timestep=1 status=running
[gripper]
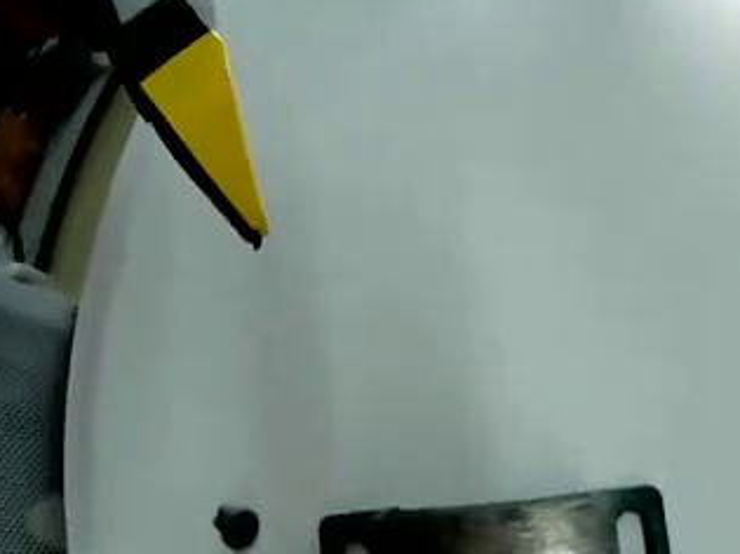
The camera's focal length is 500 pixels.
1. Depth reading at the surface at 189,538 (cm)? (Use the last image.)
Around 19.5 cm
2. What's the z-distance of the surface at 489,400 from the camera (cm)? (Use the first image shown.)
Around 19.2 cm
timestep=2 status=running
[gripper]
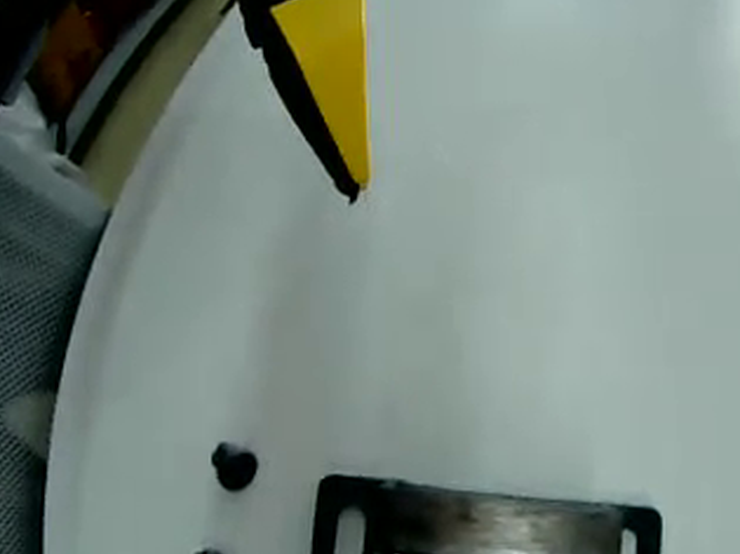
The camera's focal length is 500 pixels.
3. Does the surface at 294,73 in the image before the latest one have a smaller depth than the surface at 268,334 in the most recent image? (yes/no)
No
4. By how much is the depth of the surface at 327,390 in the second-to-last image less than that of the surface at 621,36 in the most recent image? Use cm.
7.6 cm
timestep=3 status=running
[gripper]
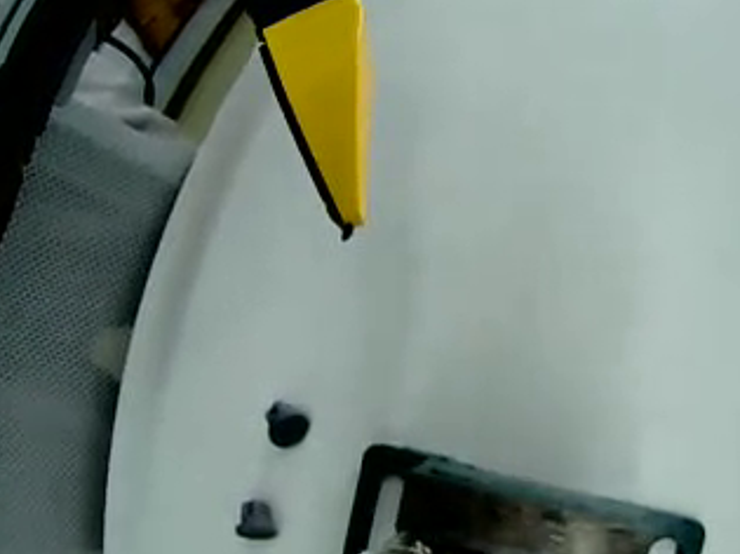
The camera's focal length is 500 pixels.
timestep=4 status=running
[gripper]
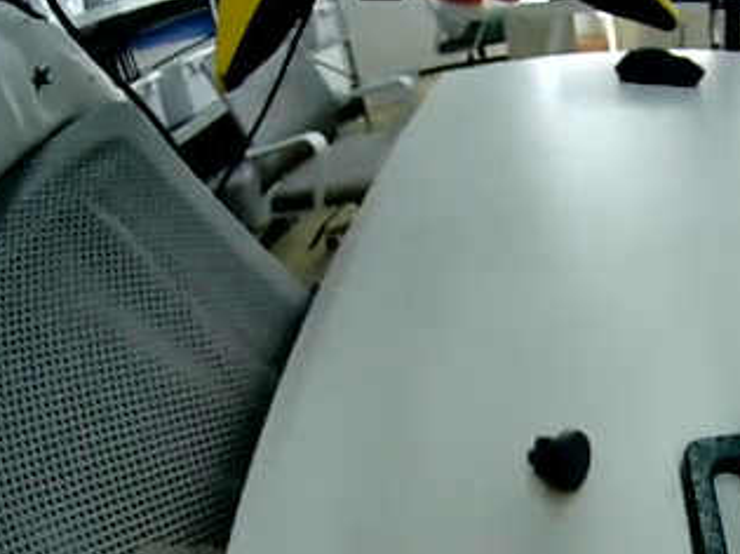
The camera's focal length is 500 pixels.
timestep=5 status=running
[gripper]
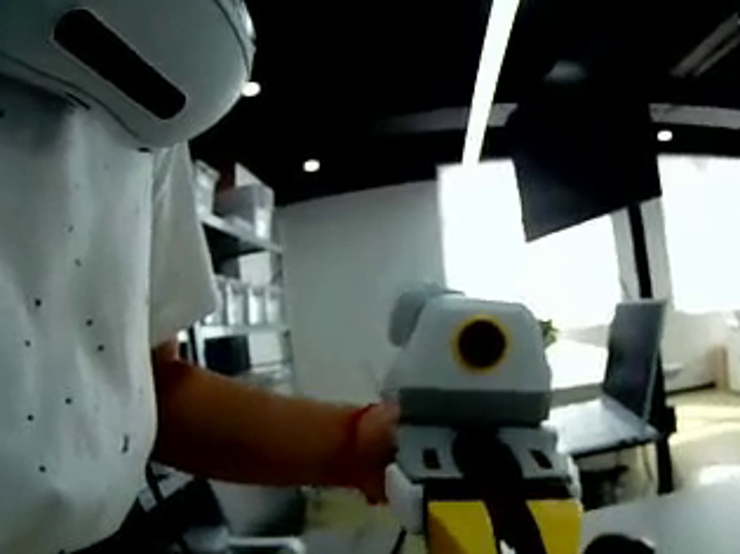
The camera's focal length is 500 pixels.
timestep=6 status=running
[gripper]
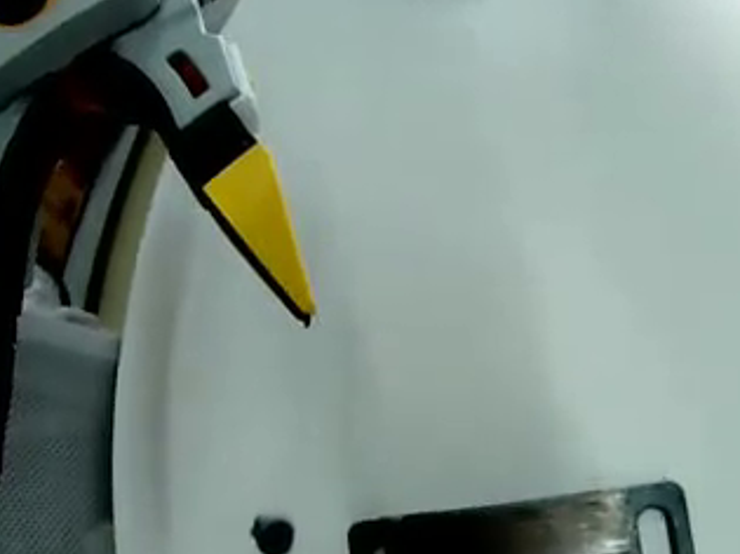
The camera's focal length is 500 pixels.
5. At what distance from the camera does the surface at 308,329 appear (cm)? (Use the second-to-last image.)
Around 449.5 cm
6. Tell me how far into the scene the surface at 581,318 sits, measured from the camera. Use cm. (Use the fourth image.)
Around 19.0 cm
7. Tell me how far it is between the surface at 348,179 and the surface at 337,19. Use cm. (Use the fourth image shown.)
Around 215.0 cm
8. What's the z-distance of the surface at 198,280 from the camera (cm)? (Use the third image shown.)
Around 25.7 cm
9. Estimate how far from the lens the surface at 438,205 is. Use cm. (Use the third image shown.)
Around 22.1 cm
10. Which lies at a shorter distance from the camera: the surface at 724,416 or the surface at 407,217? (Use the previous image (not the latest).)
The surface at 724,416
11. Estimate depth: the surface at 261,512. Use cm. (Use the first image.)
Around 19.2 cm
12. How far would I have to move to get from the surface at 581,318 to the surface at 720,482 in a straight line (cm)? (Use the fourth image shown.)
Around 9.2 cm
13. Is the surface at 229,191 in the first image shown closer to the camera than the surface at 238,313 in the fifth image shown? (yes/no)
Yes
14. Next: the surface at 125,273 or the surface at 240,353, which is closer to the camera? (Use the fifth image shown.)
The surface at 125,273
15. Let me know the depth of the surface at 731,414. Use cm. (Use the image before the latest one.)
Around 325.2 cm
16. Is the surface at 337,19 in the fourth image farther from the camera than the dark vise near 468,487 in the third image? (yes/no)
Yes
